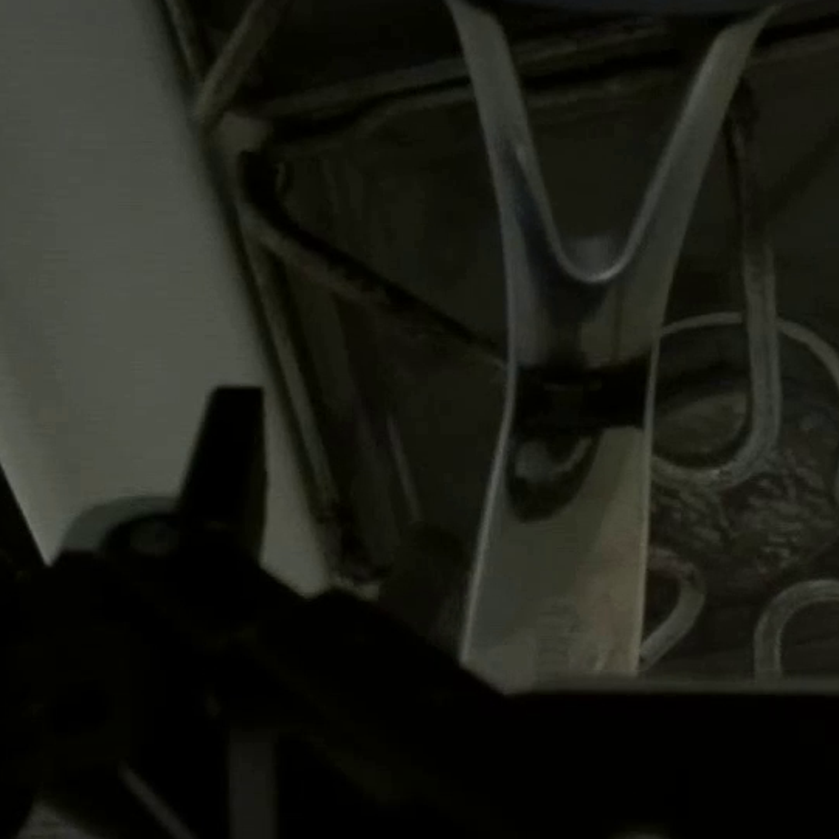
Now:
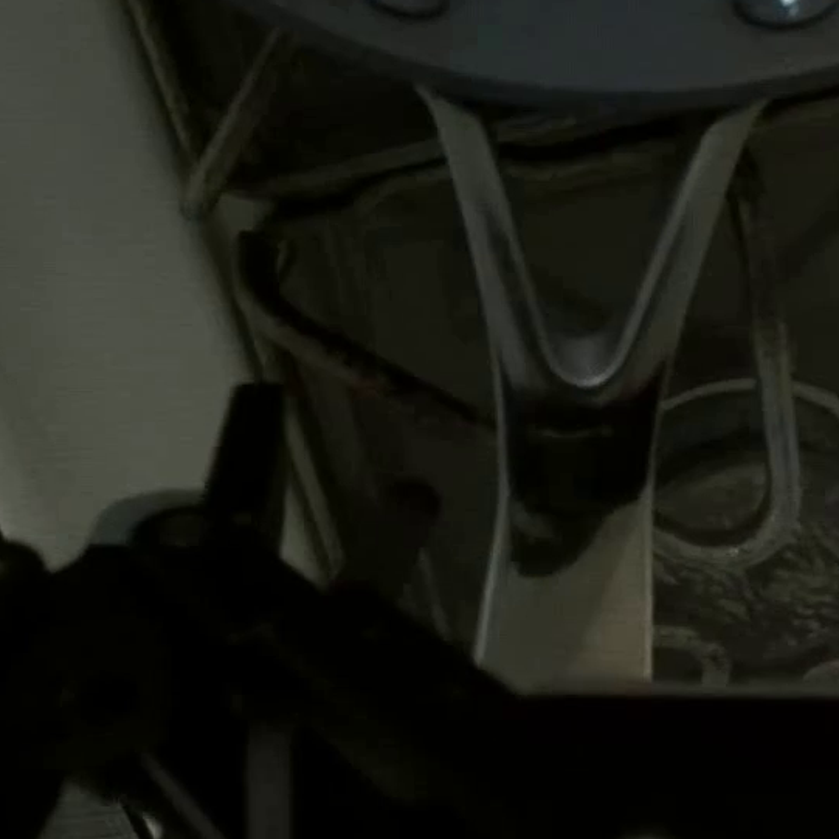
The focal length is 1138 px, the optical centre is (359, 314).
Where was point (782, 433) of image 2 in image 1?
[765, 357]
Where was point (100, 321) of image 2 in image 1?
[98, 239]
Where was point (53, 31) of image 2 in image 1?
out of view
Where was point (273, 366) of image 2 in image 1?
[270, 290]
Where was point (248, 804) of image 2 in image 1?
on the gripper
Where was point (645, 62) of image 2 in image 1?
out of view
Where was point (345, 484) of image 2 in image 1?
[334, 409]
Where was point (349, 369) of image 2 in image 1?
[349, 285]
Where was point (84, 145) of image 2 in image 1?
[89, 59]
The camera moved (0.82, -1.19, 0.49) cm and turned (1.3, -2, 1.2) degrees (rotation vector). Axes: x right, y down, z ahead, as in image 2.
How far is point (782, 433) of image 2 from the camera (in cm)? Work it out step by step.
In image 1: (765, 357)
Lens distortion: small
Without the rotation = (765, 357) rotated by (-1.3, 2, -1.2) degrees = (812, 375)
Shift in y = 375 - 433 = -58 px
Pixels from centre = 375 - 314 = 61 px
Depth = (focal length * move down - pixels from centre * move ahead) / shift = (1138 * (-1.19) - 61 * 0.49) / (-58) = (-1354.22 - 29.89) / (-58) = -1384.11 / (-58) = 23.9 cm
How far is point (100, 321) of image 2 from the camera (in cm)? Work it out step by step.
In image 1: (98, 239)
Lens distortion: small
Without the rotation = (98, 239) rotated by (-1.3, 2, -1.2) degrees = (139, 270)
Shift in y = 270 - 321 = -51 px
Pixels from centre = 270 - 314 = -44 px
Depth = (focal length * move down - pixels from centre * move ahead) / shift = (1138 * (-1.19) - (-44) * 0.49) / (-51) = (-1354.22 - (-21.56)) / (-51) = -1332.66 / (-51) = 26.1 cm
